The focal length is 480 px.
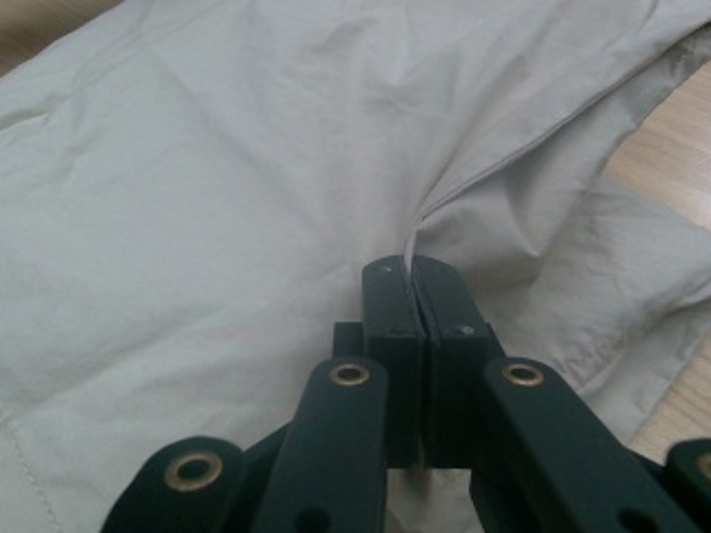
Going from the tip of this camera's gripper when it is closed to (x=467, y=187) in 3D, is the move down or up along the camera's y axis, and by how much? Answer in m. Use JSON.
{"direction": "up", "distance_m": 0.023}

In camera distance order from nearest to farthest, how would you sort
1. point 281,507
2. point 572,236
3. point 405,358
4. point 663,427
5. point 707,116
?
point 281,507
point 405,358
point 663,427
point 572,236
point 707,116

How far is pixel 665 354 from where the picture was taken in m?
0.109

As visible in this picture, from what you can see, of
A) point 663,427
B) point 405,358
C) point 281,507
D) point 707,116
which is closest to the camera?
point 281,507

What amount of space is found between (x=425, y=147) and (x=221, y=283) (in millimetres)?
59

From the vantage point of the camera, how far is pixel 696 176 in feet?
0.559

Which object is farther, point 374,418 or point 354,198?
point 354,198

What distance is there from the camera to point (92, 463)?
0.304ft

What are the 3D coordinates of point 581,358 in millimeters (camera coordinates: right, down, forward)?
(52, 21, 110)

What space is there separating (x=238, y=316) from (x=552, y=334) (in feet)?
0.239

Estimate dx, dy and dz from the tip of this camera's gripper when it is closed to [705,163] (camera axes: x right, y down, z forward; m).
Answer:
(0.118, -0.045, 0.062)

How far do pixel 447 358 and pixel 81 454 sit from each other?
73 mm

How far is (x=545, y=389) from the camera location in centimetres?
6.7

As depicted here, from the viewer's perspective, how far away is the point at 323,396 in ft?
0.212

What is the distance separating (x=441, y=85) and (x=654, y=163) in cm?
10.2

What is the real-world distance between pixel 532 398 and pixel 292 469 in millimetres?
34

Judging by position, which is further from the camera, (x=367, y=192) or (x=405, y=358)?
(x=367, y=192)

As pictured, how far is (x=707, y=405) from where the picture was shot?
118mm

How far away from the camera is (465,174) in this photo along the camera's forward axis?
0.102 meters

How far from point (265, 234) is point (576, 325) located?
7.7cm

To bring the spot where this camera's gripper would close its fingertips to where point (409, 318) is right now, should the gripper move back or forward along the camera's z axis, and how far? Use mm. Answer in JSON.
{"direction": "back", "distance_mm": 32}

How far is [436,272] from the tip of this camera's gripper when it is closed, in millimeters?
21

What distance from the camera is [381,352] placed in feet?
0.249

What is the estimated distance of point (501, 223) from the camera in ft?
0.333

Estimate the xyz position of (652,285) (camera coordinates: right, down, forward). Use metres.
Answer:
(0.068, 0.004, 0.108)

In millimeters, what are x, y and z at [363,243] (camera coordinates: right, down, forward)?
(2, -5, 112)
